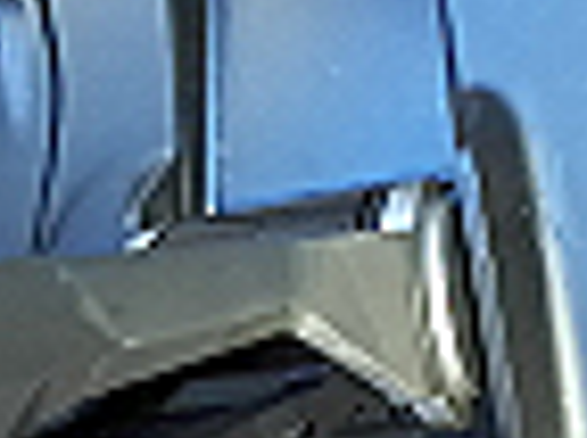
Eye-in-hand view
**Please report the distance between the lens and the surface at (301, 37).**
about 513 millimeters

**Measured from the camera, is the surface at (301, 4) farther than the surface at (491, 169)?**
yep

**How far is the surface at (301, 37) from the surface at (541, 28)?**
about 175 millimeters

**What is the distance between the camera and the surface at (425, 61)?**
about 470 millimeters

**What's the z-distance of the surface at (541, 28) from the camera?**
about 407 millimeters

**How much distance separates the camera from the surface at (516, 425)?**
about 387 millimeters

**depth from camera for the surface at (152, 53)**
about 528 millimeters

